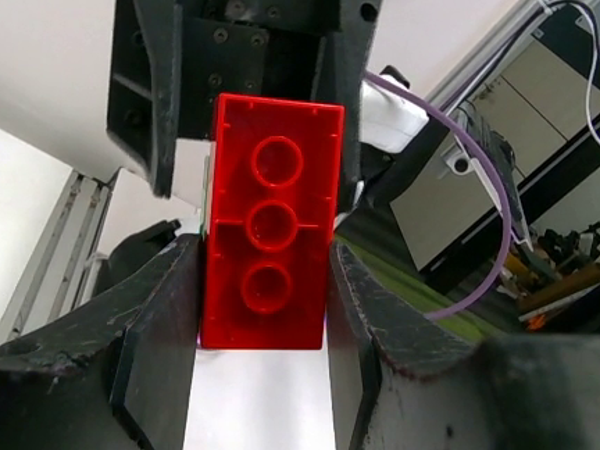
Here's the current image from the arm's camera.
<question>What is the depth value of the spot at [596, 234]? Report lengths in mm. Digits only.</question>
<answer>3913</answer>
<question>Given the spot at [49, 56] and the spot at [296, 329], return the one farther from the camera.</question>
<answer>spot at [49, 56]</answer>
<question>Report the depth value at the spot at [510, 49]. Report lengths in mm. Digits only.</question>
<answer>708</answer>
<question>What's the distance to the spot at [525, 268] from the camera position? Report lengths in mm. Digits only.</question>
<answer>4820</answer>
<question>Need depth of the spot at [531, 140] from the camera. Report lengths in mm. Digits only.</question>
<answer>3591</answer>
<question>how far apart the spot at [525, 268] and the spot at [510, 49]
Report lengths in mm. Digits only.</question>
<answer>4485</answer>
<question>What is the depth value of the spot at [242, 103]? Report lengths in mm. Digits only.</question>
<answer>134</answer>
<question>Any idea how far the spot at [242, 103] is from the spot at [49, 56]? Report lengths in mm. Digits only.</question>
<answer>662</answer>
